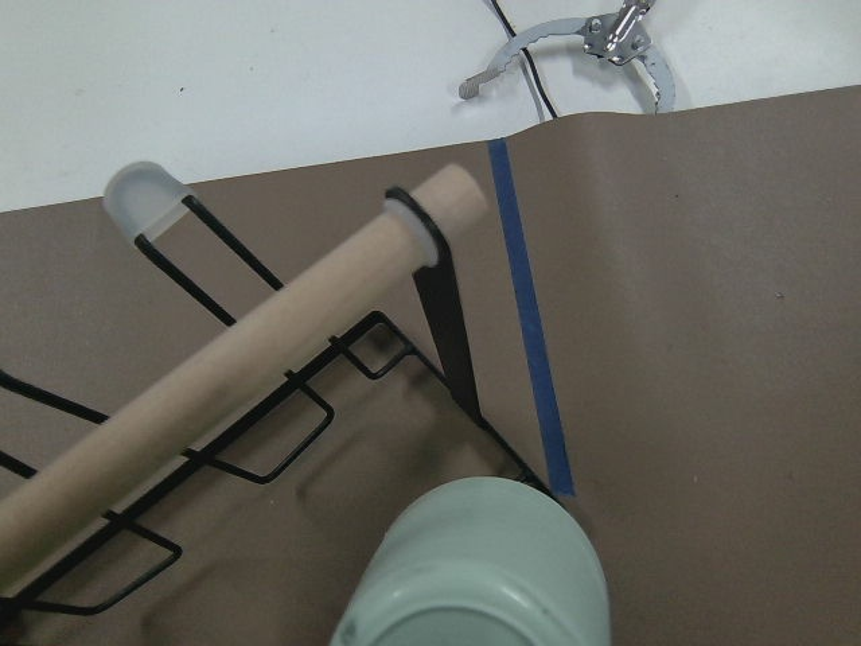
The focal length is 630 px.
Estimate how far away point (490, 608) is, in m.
0.121
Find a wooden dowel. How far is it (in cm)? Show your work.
Position in the image: (339, 288)
Opposite edges: (175, 369), (217, 423)
Size in pixels = sqrt((217 - 175)**2 + (423 - 369)**2) = 68 px
Physical size ~ 1.3 cm
Depth = focal length * physical size / size in pixels = 630 * 1.3 / 68 = 12.0 cm
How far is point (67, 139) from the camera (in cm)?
52.2
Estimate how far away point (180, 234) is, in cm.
34.8
